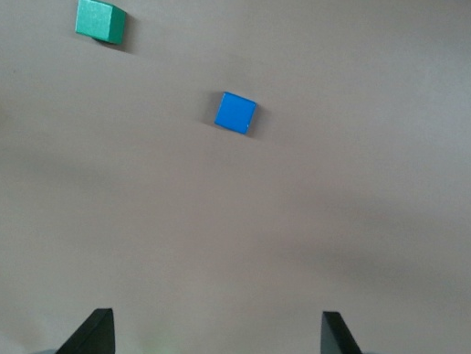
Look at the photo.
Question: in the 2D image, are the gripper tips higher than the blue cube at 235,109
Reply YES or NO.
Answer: NO

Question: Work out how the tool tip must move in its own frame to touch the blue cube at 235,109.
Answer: right by 0.1 cm, up by 13.7 cm and forward by 37.9 cm

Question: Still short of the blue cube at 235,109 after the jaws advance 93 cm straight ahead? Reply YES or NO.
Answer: NO

